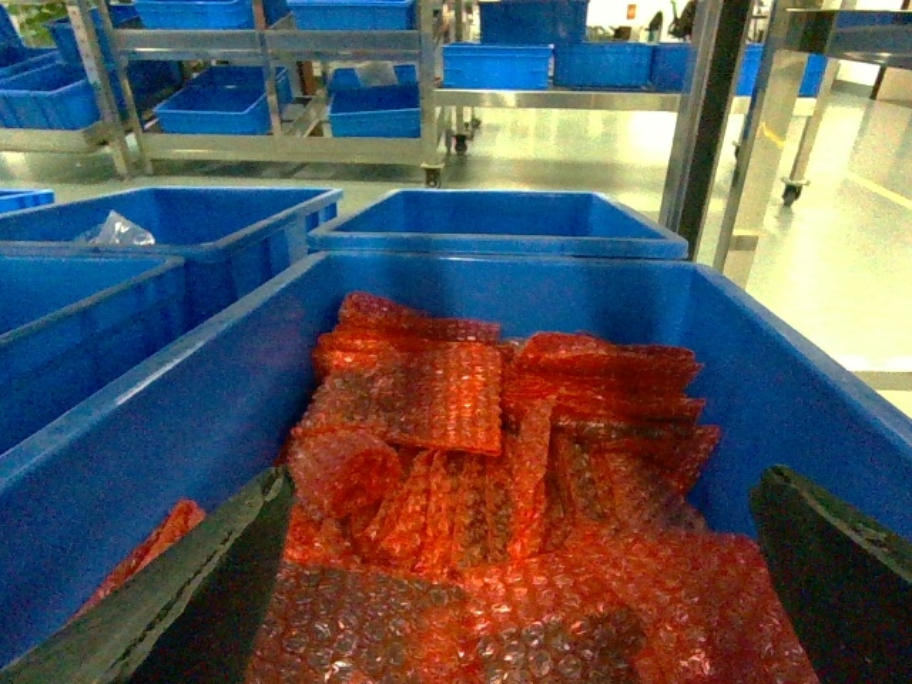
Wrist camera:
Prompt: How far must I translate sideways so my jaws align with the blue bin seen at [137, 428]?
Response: 6 in to the left

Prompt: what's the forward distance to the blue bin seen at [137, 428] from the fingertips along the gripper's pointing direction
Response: 5 in

